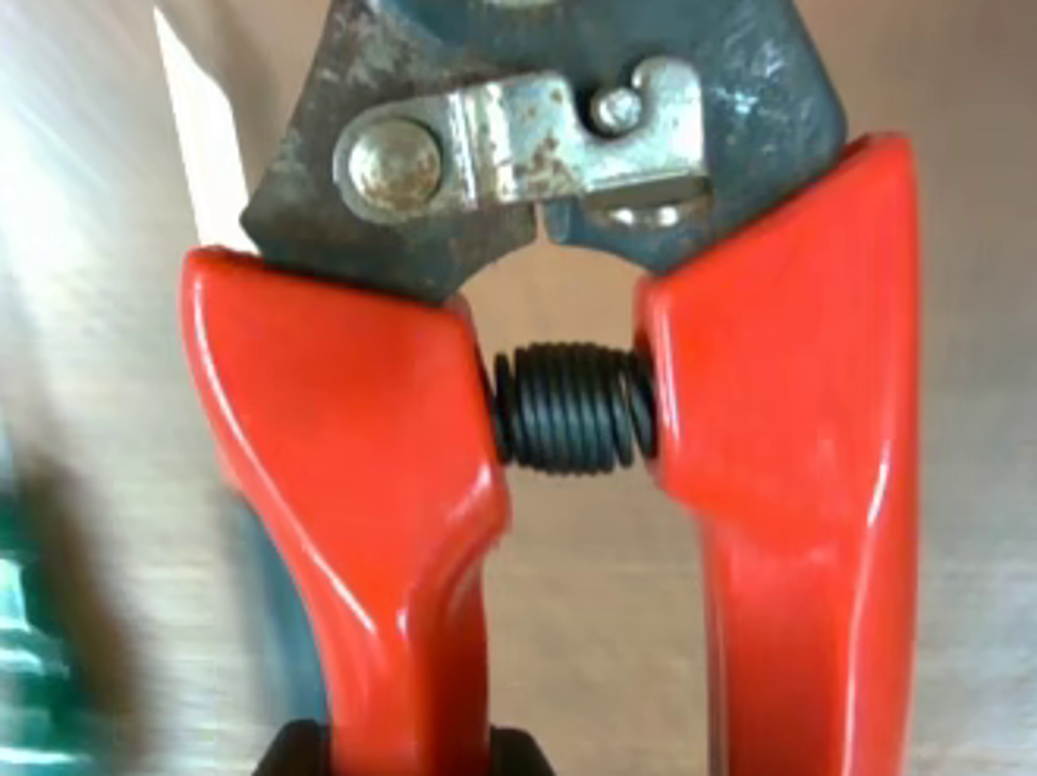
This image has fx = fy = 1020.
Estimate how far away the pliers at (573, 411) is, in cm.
6.8
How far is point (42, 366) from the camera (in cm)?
17.3
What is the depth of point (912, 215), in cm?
6.5
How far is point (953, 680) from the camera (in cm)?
15.9
